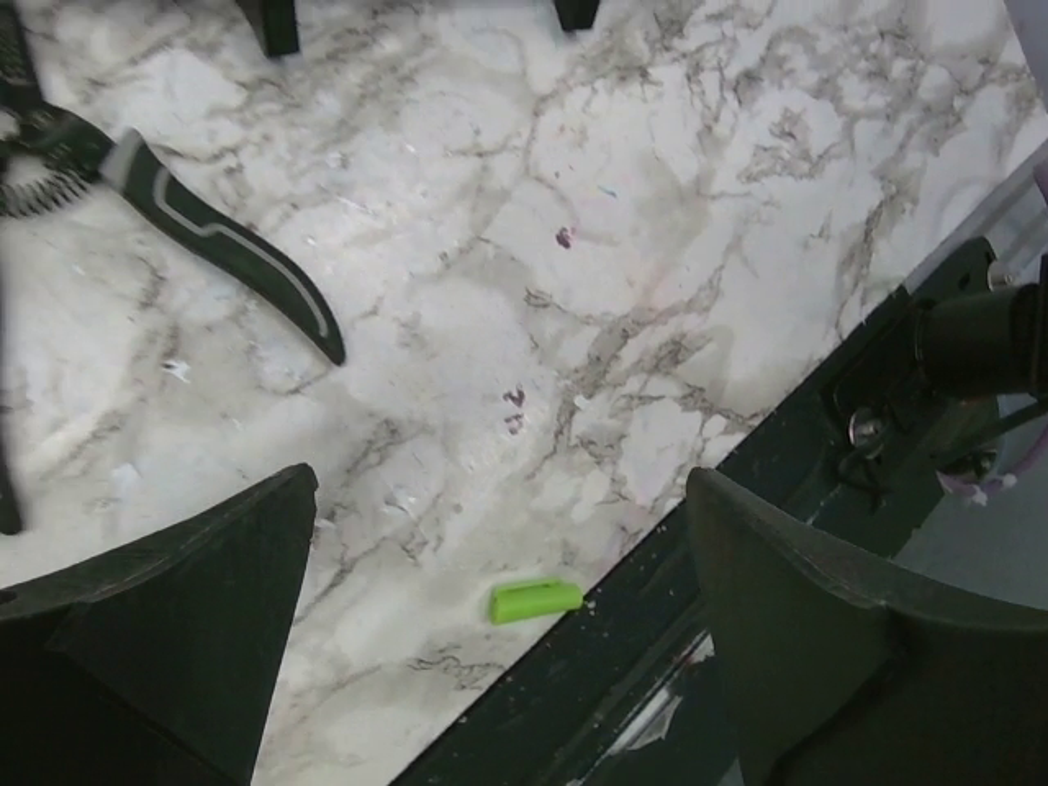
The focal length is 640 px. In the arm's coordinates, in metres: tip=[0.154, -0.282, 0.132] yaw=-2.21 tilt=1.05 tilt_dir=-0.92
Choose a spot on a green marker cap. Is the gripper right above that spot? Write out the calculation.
Green marker cap: at (534, 600)
Spot straight below the gripper: (381, 477)
Offset right in the image: about 0.066 m
Offset up in the image: about -0.053 m
Image right, in the arm's axes = (cos(yaw), sin(yaw)) = (cos(-2.21), sin(-2.21)) = (-0.597, -0.803)
Image up, in the arm's axes = (-sin(yaw), cos(yaw)) = (0.803, -0.597)
Move = offset right * image right + offset up * image up = 0.066 * (-0.597, -0.803) + (-0.053) * (0.803, -0.597) = (-0.082, -0.021) m
New position = tip + move = (0.154, -0.282) + (-0.082, -0.021) = (0.072, -0.303) m
Length of the move = sqrt((-0.082)^2 + (-0.021)^2) = 0.085 m
Lined up (within 0.02 m)? 0.085 >= 0.02, so no
